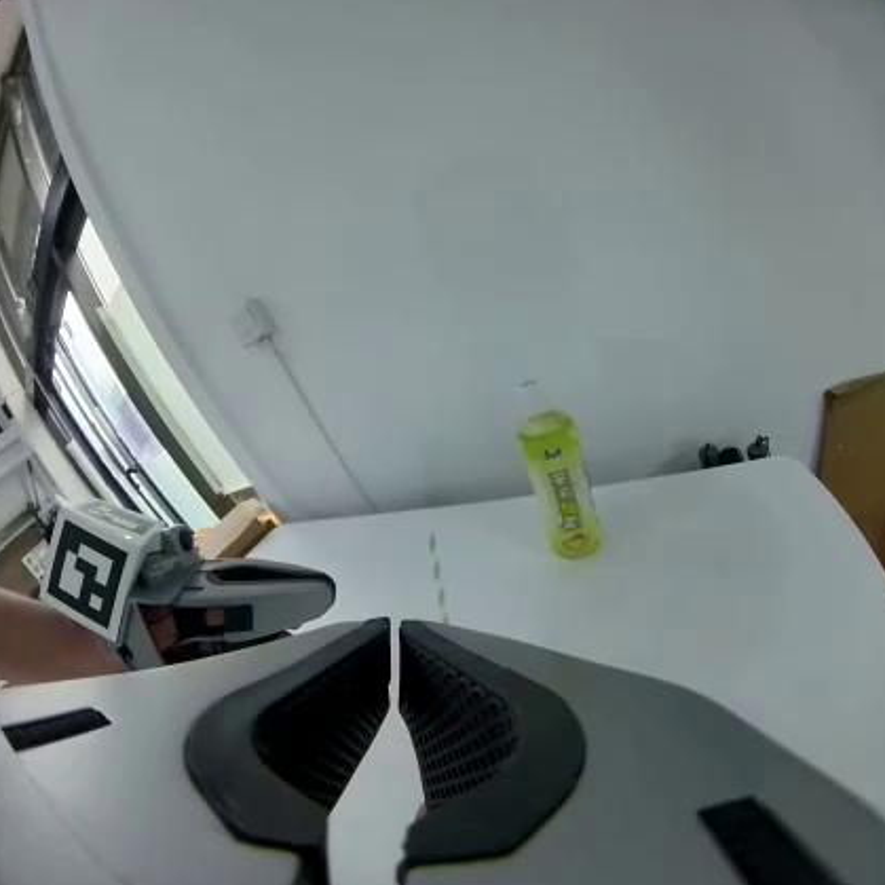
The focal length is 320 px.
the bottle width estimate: 2 inches.
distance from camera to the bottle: 11 inches.
